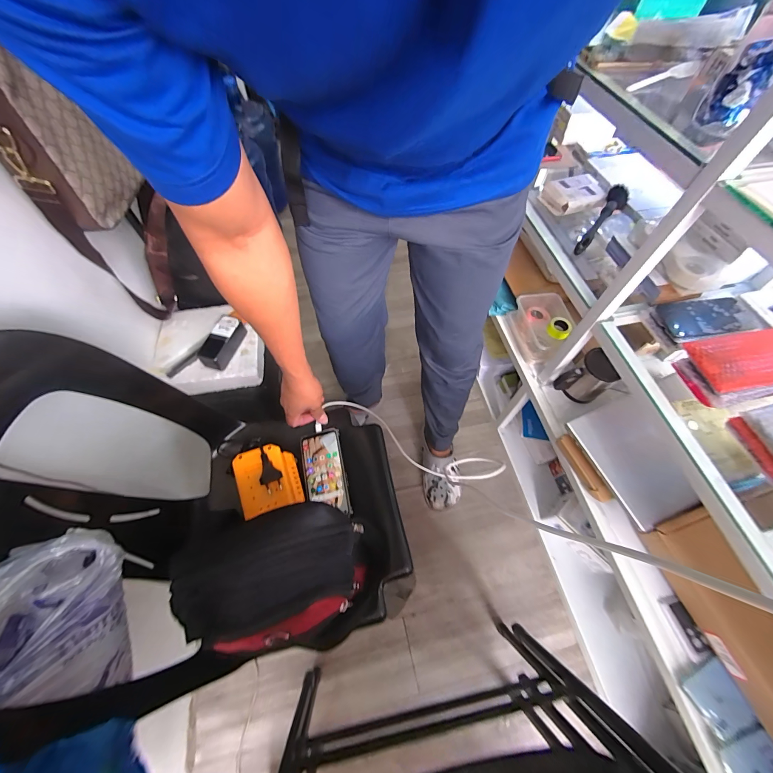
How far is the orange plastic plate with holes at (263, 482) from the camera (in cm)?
55.9
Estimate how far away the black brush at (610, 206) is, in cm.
71.8
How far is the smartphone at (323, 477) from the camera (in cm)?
61.3
